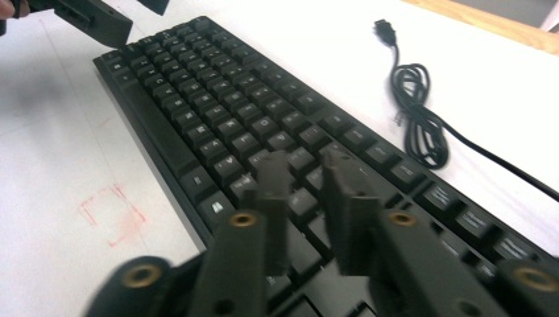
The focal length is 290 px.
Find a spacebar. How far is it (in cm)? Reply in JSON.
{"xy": [173, 149], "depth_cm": 18.9}
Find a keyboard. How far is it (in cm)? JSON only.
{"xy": [220, 108], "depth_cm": 21.0}
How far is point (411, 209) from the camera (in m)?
0.150
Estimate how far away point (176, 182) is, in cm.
17.7
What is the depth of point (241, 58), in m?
0.252
